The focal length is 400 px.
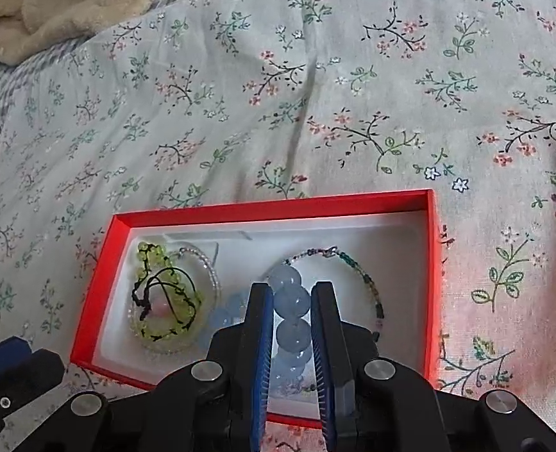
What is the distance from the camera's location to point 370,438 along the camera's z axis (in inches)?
2.67

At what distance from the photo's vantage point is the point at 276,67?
0.320 m

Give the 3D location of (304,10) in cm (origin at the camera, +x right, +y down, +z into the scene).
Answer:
(2.3, -19.2, 31.6)

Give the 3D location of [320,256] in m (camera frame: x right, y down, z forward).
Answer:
(0.019, 0.013, 0.172)

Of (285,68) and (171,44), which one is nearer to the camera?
(285,68)

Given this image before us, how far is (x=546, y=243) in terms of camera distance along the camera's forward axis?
0.166 metres

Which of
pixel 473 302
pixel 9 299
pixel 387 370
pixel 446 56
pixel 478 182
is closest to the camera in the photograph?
pixel 387 370

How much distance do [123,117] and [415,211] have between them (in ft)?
1.155

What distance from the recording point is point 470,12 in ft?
0.843

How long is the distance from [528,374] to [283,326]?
0.114 m

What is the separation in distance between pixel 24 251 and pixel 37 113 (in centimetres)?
28.5

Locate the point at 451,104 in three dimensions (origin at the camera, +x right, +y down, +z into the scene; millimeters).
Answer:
(117, -80, 240)

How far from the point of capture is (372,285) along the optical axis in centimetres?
15.6

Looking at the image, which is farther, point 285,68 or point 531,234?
point 285,68

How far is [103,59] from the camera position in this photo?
0.417 metres

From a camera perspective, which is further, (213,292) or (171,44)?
(171,44)

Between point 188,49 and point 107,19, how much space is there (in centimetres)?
13.9

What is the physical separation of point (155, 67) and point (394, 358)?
1.236 ft

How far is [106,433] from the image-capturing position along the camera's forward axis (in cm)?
6.6

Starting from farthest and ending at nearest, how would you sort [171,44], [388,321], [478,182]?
[171,44] → [478,182] → [388,321]

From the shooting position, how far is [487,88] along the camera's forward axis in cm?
23.9

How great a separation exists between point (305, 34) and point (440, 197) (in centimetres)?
20.3

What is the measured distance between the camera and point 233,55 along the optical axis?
0.342m
